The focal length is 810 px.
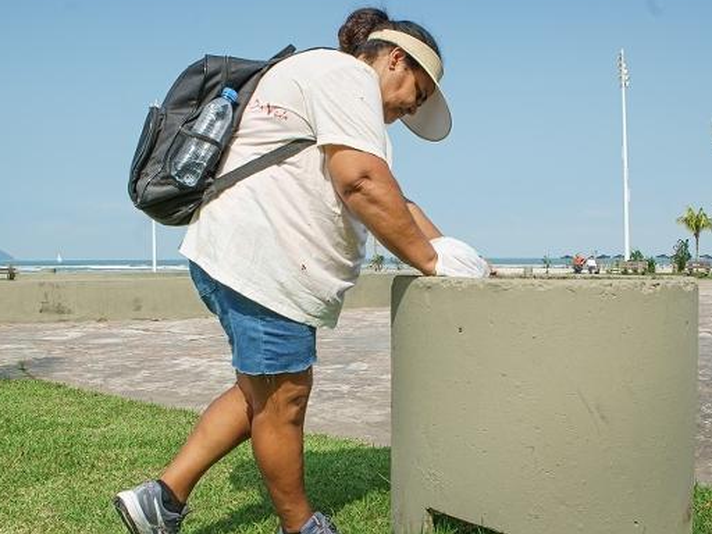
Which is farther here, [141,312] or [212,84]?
[141,312]

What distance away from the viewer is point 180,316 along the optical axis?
13.5 meters

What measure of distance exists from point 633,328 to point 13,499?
242cm

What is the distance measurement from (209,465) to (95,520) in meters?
0.70

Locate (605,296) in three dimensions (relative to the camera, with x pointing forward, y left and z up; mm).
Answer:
(1929, -606, -73)

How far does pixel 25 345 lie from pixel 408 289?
27.2ft

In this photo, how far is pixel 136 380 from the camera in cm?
671

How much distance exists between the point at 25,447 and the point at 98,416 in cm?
86

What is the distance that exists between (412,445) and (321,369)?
5081 mm

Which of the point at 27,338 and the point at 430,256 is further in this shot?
the point at 27,338

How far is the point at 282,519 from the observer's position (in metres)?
2.34

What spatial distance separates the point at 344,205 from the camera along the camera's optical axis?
2.12m

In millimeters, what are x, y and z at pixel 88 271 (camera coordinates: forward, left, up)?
(49975, 16264, -299)

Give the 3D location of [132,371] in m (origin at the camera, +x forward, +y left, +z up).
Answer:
(7.21, 1.96, -0.93)

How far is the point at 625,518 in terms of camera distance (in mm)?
1991

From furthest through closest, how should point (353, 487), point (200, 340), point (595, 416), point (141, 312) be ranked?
1. point (141, 312)
2. point (200, 340)
3. point (353, 487)
4. point (595, 416)

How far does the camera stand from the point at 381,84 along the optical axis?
2213 mm

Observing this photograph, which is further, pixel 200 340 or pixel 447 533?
pixel 200 340

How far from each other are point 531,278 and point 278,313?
66 cm

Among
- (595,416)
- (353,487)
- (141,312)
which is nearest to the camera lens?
(595,416)

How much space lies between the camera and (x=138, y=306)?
1315 centimetres

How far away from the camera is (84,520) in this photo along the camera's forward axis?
112 inches

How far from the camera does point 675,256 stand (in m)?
38.6
